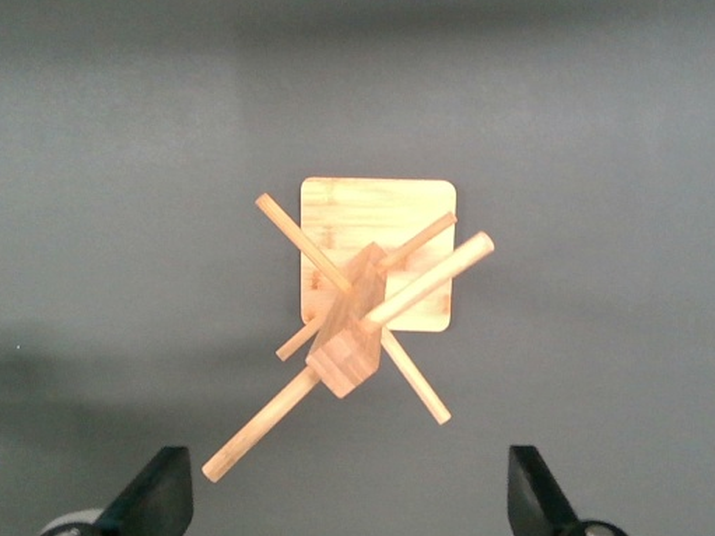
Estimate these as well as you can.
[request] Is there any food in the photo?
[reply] No, there isn't any.
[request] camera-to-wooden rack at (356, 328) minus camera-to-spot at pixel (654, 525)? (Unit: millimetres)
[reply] -349
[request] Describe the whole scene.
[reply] A light wooden stand with a square, round-cornered base sits on a plain grey surface, seen from above. Several round pegs stick out from its central post in different directions. Two black gripper fingers are visible at the bottom edge of the view.
